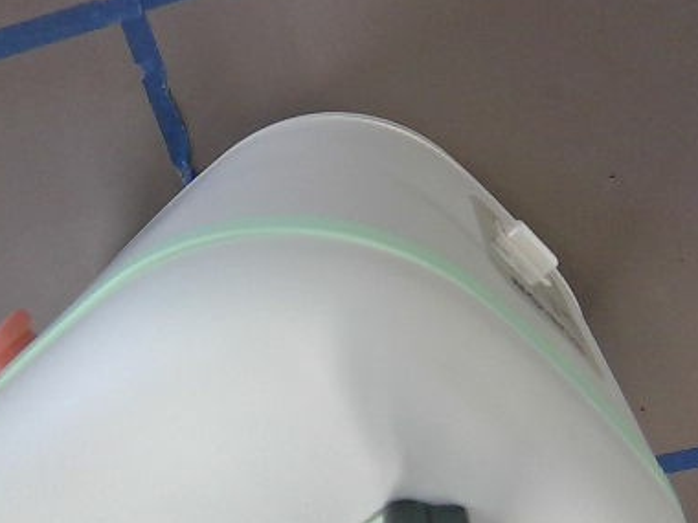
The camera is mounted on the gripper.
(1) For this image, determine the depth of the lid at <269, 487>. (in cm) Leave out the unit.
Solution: 15.8
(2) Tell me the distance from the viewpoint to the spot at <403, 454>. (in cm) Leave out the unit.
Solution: 15.7
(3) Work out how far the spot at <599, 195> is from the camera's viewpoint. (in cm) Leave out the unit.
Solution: 31.2
